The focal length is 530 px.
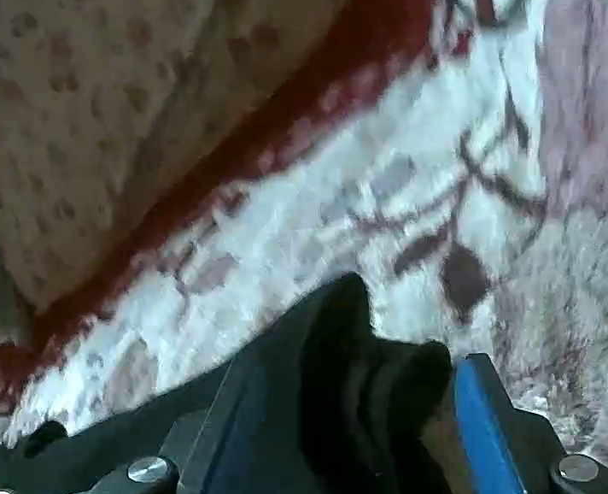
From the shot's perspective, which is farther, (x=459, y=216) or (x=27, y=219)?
(x=27, y=219)

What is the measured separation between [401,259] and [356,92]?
0.480ft

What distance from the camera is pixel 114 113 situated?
47.8cm

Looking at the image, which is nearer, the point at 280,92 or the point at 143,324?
the point at 143,324

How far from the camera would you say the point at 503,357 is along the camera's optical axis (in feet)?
0.503

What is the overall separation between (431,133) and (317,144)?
0.091 metres

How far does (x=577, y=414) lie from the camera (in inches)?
4.96

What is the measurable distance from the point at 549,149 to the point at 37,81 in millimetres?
544

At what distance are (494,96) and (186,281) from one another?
0.761 ft

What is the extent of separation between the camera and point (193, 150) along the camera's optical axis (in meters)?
0.481

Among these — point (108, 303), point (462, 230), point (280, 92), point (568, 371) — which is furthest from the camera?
point (108, 303)

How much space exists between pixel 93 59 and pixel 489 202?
428 millimetres

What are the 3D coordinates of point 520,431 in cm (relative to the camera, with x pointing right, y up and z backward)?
(3.8, -3.3, -8.5)

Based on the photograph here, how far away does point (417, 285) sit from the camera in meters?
0.193

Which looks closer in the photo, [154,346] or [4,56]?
[154,346]

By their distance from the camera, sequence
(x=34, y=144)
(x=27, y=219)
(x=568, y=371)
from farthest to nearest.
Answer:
1. (x=27, y=219)
2. (x=34, y=144)
3. (x=568, y=371)

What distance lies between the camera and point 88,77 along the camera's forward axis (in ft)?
1.567

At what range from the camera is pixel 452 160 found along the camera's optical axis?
0.213m

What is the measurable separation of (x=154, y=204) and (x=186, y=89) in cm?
13.9

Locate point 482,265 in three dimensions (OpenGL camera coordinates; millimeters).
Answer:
(62, -7, -176)

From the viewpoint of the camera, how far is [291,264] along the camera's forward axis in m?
0.260

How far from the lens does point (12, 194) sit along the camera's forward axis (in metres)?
0.617

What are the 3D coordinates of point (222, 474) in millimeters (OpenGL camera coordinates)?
(-14, -38, -83)
